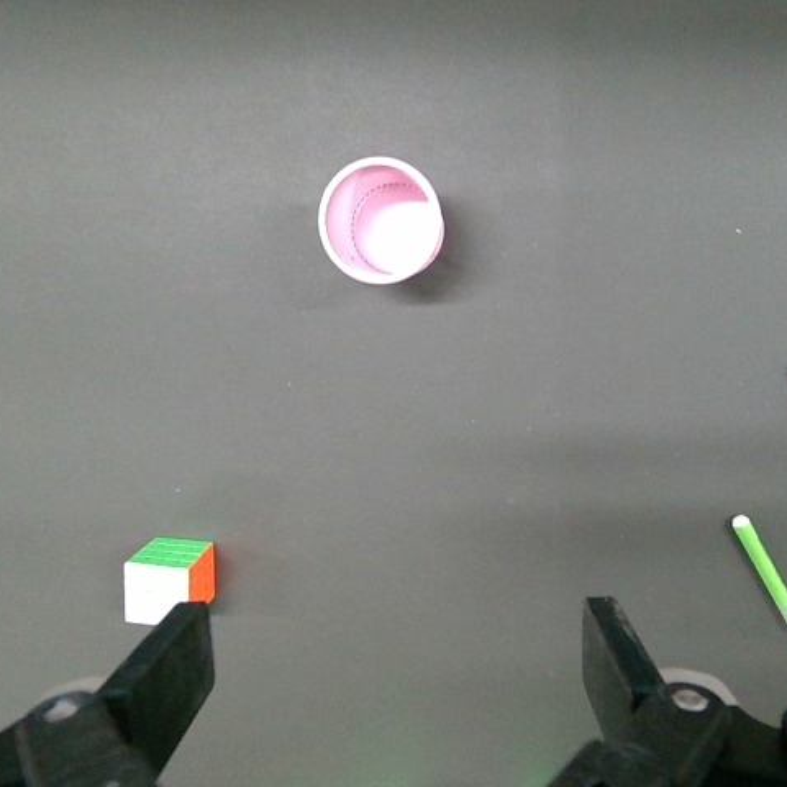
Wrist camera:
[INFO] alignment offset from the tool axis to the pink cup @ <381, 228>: 1.6 inches to the left; 6.9 inches up
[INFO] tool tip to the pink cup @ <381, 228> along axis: 15.8 inches
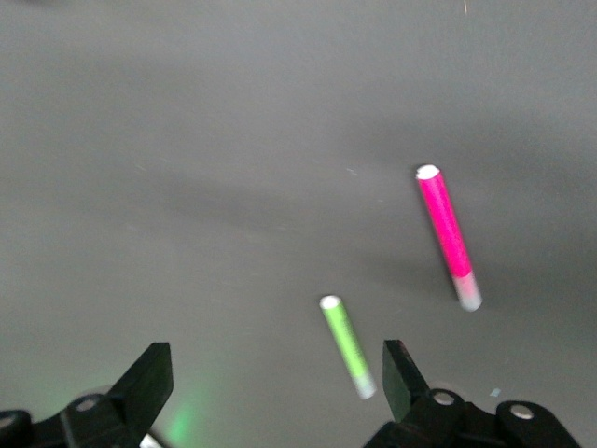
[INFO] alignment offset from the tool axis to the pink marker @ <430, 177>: 4.1 inches to the right; 3.5 inches up
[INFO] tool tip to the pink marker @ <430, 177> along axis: 4.2 inches
